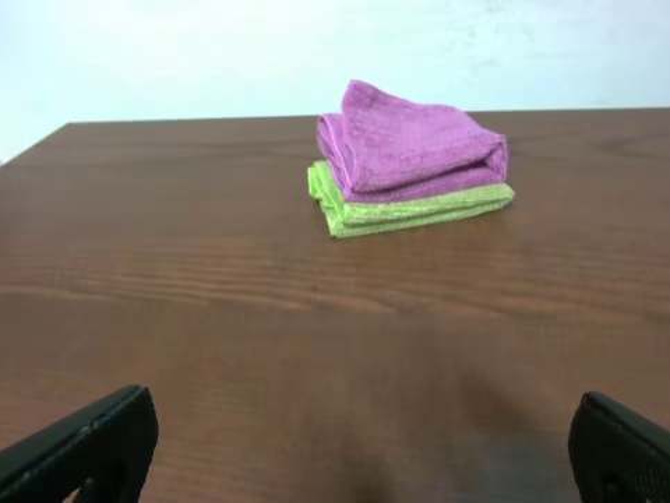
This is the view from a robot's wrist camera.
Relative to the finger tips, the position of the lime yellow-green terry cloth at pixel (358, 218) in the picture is higher.
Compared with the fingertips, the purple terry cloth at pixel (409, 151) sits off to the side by 0.041 meters right.
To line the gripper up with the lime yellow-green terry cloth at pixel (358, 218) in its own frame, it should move 0.001 meters left and 0.066 meters down.
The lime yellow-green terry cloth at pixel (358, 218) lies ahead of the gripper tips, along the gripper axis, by 0.274 meters.
